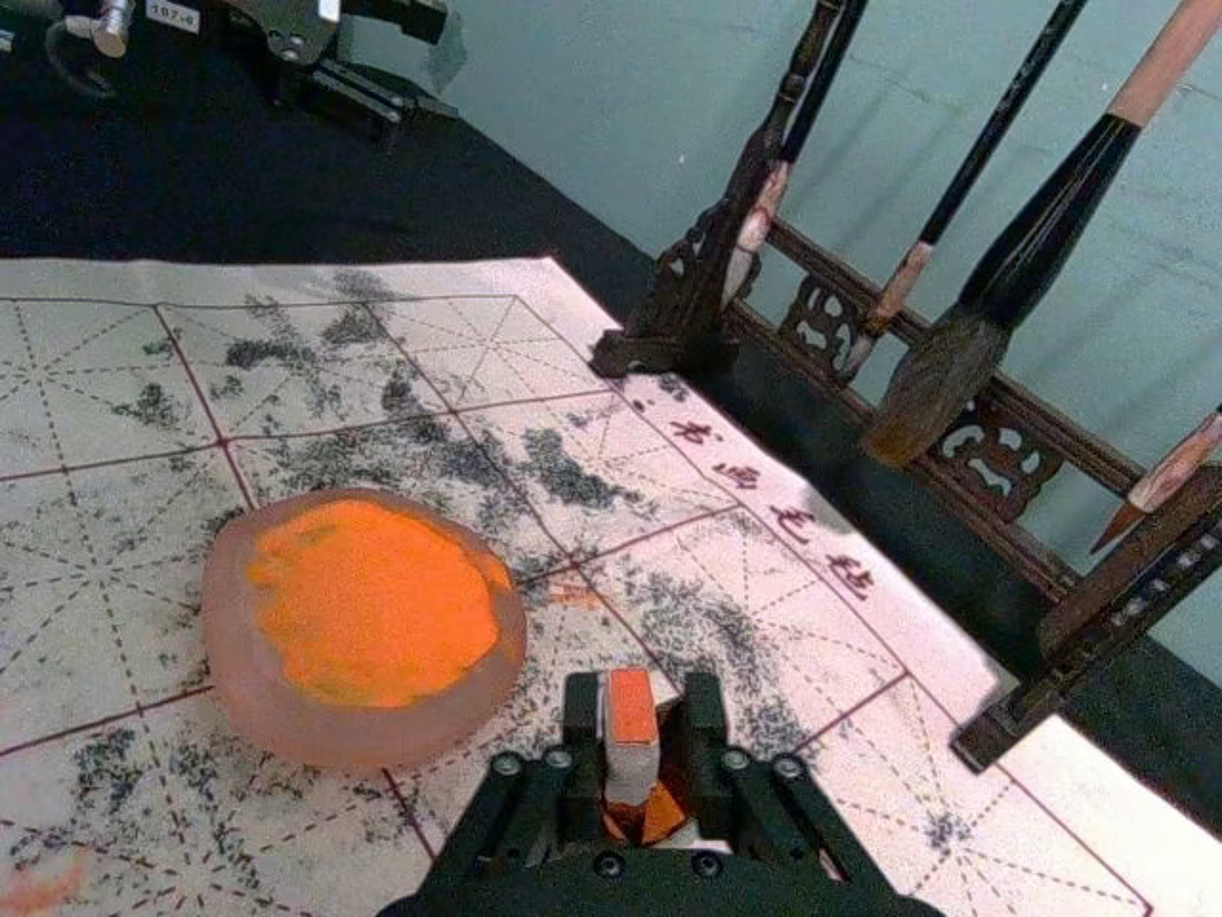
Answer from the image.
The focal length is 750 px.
The small orange-ended block is approximately 1.0 cm in width.
At its longest, the small orange-ended block measures roughly 2.6 cm.
